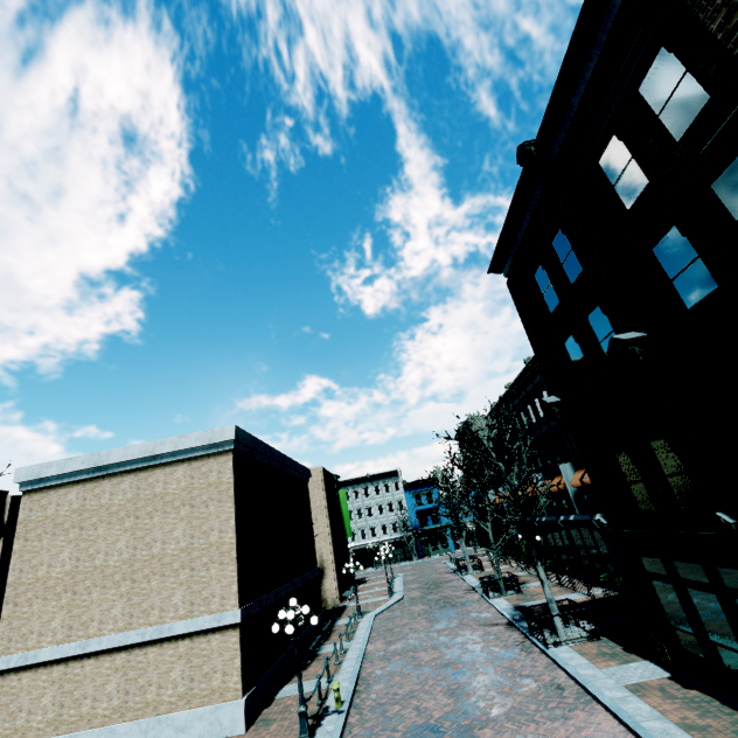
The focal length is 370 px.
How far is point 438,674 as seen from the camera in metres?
14.1

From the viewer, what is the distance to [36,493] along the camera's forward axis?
16.0m

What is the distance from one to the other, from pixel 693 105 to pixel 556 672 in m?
16.1

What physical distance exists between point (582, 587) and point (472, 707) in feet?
39.8

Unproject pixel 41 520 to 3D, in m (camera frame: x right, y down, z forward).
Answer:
(-13.60, 6.30, 15.54)

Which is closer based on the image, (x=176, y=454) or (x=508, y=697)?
(x=508, y=697)

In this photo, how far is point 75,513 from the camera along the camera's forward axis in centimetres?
1553

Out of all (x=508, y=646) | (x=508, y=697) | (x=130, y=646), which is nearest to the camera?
(x=508, y=697)

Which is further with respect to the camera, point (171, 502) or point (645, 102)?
point (171, 502)

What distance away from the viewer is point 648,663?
11.4 meters

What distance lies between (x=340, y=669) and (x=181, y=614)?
7.36 meters

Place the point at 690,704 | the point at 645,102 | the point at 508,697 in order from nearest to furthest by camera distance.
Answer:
1. the point at 645,102
2. the point at 690,704
3. the point at 508,697

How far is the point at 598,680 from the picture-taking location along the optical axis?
436 inches

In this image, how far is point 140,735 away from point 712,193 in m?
21.7

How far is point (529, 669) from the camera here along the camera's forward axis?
42.6 feet

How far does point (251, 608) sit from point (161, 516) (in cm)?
514

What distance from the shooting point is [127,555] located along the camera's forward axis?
1473cm

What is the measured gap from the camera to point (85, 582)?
14.5 m

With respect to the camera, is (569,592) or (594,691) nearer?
(594,691)

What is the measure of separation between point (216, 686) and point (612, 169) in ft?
65.7

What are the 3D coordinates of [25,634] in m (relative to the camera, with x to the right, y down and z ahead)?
(-12.84, 9.94, 13.96)

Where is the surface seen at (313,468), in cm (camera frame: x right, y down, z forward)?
(-539, 980, 3653)

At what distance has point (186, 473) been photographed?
15.8 meters
